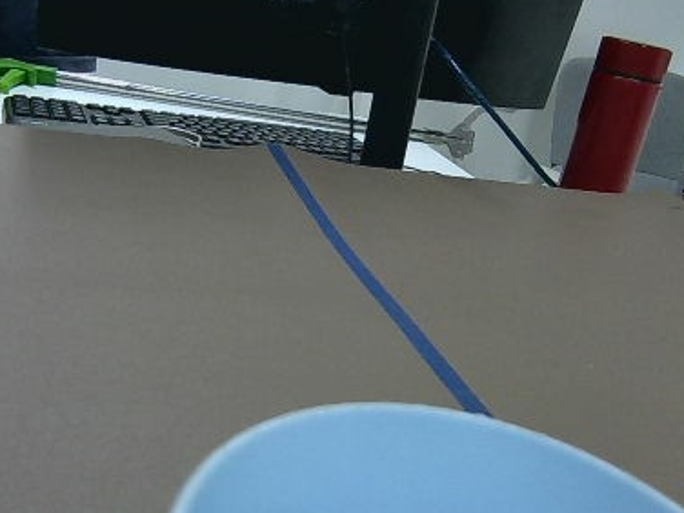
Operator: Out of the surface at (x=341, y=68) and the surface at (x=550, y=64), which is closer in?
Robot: the surface at (x=341, y=68)
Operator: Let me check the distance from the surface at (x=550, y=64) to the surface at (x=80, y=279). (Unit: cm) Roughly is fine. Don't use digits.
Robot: sixty-five centimetres
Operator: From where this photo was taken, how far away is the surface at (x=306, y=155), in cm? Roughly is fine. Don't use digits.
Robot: sixty-one centimetres
